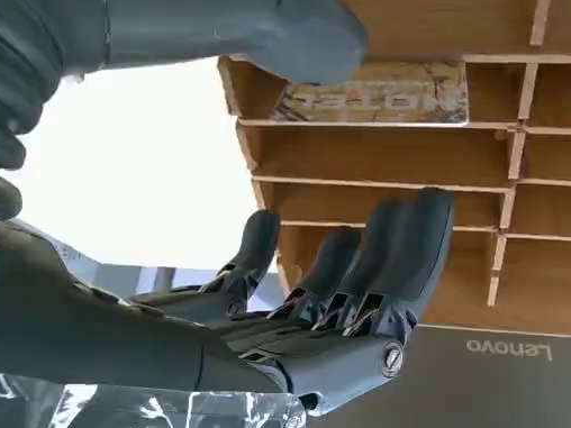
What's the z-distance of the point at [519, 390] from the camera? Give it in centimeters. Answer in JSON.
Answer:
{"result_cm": 31.7}
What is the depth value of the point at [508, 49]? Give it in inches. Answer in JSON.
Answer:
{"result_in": 5.6}
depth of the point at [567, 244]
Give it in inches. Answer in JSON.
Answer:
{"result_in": 9.1}
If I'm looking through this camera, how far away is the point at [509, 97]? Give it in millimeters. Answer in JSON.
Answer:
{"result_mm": 164}
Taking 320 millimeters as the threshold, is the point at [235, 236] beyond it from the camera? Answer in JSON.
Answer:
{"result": true}
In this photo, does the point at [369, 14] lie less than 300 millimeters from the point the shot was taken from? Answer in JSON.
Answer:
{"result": true}
